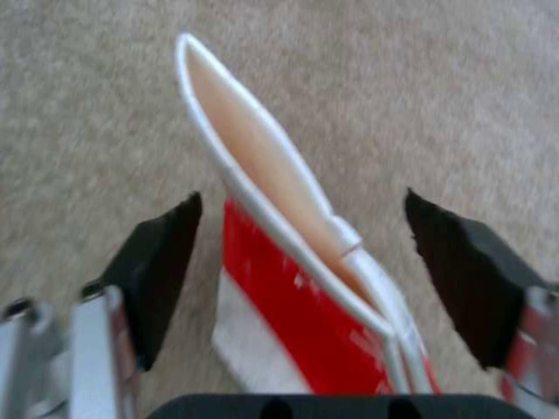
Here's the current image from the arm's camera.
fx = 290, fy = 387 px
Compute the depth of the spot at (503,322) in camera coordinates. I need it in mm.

79 mm

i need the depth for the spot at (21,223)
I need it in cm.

13.5 cm

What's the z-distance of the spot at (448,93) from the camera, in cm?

24.4 cm

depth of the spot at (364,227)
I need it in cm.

17.3 cm

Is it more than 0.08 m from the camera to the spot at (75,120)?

yes

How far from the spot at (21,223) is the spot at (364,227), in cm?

17.9 cm

